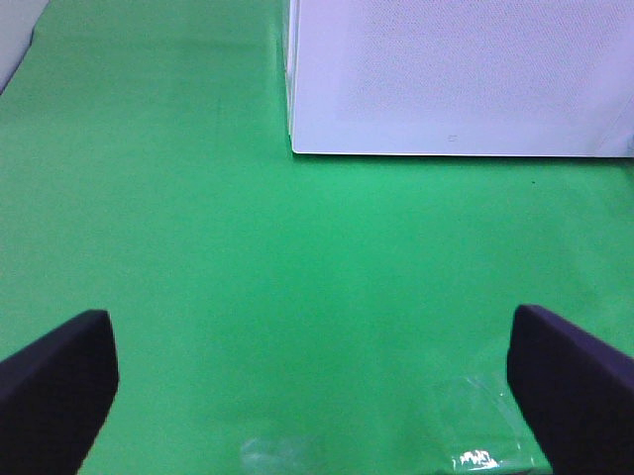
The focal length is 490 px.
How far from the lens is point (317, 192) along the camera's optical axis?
0.526 metres

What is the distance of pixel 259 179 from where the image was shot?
1.753 ft

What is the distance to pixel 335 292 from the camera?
43.9 centimetres

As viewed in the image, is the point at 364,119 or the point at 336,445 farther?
the point at 364,119

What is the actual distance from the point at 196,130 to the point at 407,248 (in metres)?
0.291

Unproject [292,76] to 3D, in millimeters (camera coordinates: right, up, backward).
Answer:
(-23, 145, -509)

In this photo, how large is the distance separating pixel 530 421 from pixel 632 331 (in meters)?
0.396

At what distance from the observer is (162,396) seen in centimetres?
36.7

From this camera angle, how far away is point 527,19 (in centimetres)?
46.7

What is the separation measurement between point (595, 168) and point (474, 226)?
0.652 feet

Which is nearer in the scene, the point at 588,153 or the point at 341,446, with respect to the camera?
the point at 341,446

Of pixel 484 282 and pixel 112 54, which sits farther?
pixel 112 54

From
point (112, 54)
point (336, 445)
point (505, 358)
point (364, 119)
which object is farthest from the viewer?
point (112, 54)

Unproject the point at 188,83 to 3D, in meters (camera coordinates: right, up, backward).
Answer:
(-0.169, 0.177, -0.656)

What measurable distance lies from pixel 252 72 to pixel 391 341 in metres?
0.438

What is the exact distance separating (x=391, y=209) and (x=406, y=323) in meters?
0.137

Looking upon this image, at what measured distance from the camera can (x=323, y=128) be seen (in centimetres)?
53.2

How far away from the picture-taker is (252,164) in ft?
1.805

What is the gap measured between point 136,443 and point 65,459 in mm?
279

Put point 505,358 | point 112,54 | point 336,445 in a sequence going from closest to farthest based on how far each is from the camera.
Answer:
point 336,445
point 505,358
point 112,54

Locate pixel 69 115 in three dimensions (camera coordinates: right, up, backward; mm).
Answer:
(-294, 121, -592)

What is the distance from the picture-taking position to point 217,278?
44.2cm

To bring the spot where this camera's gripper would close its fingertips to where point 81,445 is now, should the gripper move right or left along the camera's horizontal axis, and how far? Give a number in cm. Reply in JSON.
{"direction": "left", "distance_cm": 4.9}

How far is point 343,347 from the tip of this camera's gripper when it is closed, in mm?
292

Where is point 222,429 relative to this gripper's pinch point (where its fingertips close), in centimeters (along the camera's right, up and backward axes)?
(-6.6, -12.2, -23.2)

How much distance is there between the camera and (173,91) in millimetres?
641

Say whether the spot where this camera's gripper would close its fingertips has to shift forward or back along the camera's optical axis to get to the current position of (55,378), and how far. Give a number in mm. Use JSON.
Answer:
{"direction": "back", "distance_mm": 27}
